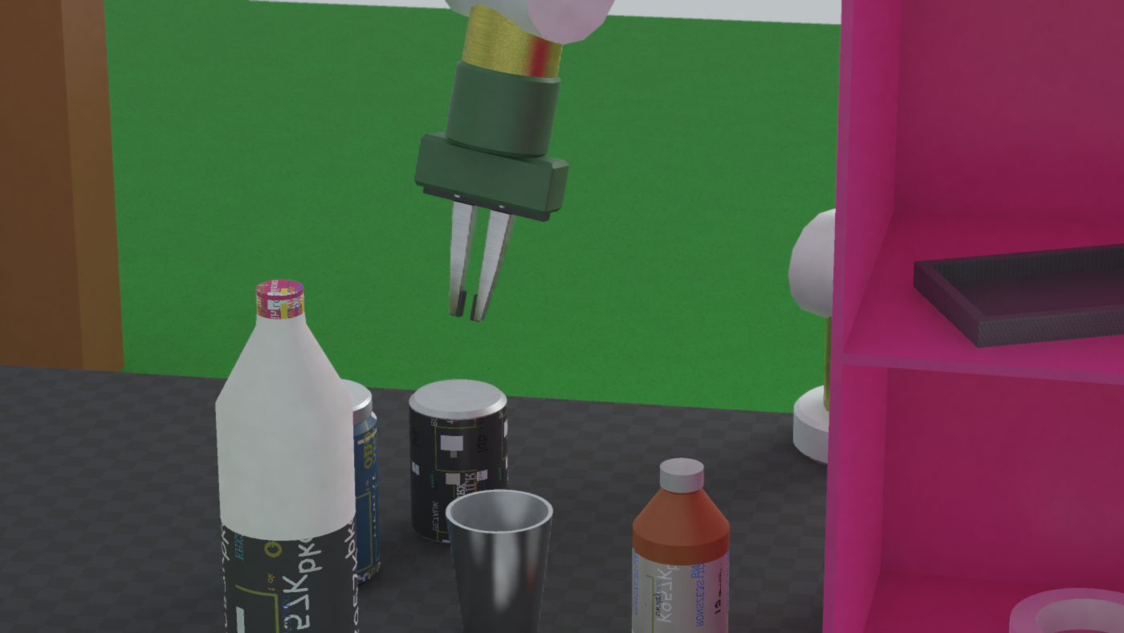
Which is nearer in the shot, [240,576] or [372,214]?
[240,576]

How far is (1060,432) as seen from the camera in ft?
7.174

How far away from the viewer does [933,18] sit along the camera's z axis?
2.103 meters

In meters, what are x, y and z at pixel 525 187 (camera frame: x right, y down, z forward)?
(-0.025, -0.089, 2.108)

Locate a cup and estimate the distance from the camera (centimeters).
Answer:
(499, 559), 210.6 centimeters

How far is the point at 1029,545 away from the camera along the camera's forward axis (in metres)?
2.221

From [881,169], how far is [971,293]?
0.117 meters

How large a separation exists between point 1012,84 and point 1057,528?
33.5cm

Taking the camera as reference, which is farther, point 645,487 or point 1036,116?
point 645,487

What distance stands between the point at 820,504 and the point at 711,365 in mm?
2341

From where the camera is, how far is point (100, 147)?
453.8 cm

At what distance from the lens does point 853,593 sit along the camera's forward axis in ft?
6.779

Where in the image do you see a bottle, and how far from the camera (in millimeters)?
(680, 557), 2072 millimeters

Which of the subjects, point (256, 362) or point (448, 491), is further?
point (448, 491)

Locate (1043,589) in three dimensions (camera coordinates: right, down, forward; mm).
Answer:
(351, 199, 2222)

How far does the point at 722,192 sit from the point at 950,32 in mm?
3430

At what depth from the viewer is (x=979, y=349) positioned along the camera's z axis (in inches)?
74.77

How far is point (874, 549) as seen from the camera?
2.198 meters

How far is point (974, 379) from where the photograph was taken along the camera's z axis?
86.09 inches
